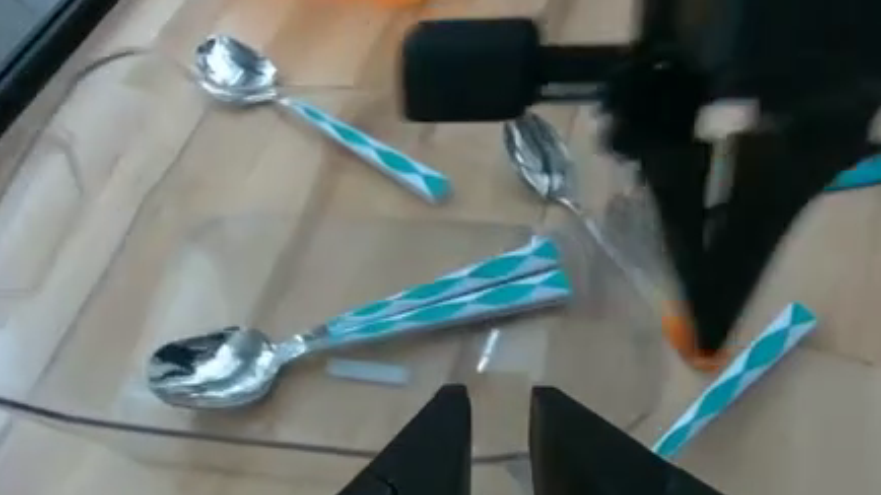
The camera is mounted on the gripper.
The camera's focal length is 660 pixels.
### Is it untrue that the teal-striped handle at pixel <415, 173> is not left of the spoon at pixel <238, 72>?
No

### From the viewpoint of someone looking back toward the camera, is the teal-striped handle at pixel <415, 173> left of the spoon at pixel <238, 72>?
Yes

